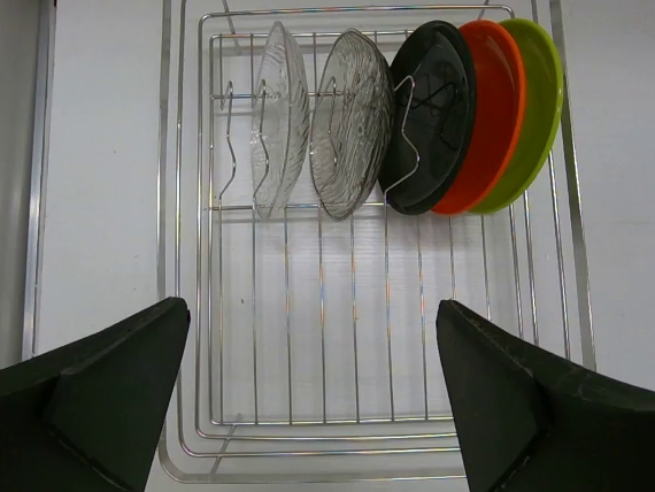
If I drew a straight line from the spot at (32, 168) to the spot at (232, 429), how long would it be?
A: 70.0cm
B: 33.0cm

B: 33.0cm

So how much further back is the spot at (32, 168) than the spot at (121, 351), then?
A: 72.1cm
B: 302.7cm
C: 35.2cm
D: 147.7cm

C: 35.2cm

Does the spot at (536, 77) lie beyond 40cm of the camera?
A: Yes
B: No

B: No

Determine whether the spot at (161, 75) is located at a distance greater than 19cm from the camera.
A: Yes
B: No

A: Yes

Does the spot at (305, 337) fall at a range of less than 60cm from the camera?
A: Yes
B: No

A: Yes

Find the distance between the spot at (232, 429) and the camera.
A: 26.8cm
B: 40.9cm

B: 40.9cm

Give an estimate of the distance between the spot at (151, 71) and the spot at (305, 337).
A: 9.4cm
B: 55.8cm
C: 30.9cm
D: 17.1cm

C: 30.9cm

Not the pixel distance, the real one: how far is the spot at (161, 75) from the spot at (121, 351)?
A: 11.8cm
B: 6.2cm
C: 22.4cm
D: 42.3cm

D: 42.3cm

